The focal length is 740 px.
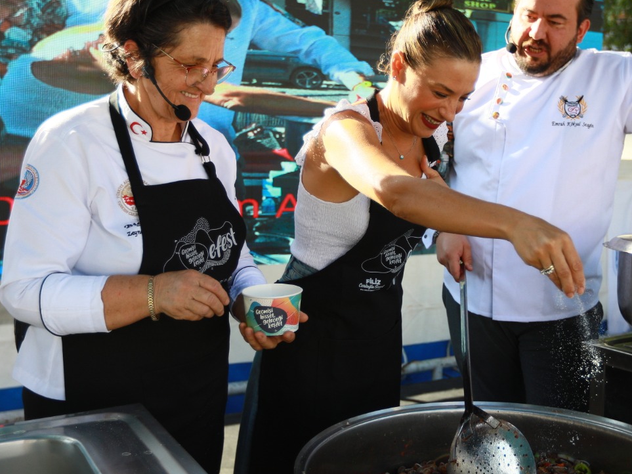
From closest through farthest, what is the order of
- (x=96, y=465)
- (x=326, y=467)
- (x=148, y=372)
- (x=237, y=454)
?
(x=96, y=465) → (x=326, y=467) → (x=148, y=372) → (x=237, y=454)

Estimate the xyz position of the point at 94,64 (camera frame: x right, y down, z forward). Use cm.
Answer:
(-101, -80, 345)

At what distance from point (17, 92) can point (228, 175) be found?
1811mm

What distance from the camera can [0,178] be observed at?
3.31 meters

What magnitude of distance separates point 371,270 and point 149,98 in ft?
2.25

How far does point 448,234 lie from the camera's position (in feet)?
7.06

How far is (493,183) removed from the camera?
2234 millimetres

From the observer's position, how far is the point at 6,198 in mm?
3330

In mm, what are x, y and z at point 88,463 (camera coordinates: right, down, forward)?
(-367, 366, 1220)

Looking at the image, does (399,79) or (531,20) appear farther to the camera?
(531,20)

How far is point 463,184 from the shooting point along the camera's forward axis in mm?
2330

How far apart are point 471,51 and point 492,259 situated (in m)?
0.75

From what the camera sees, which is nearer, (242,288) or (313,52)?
(242,288)

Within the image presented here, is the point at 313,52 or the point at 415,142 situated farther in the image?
the point at 313,52

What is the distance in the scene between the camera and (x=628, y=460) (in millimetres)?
1475

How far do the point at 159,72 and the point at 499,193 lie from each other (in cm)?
109

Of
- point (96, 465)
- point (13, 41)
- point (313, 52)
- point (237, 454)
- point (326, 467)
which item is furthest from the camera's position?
point (313, 52)

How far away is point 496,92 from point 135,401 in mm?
1411

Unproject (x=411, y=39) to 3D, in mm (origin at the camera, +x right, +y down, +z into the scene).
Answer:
(223, -457, 1688)

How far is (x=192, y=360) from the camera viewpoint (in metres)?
1.74

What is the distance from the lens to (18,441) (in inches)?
50.5

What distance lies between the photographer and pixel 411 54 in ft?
5.56

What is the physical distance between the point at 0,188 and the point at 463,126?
2.10 meters
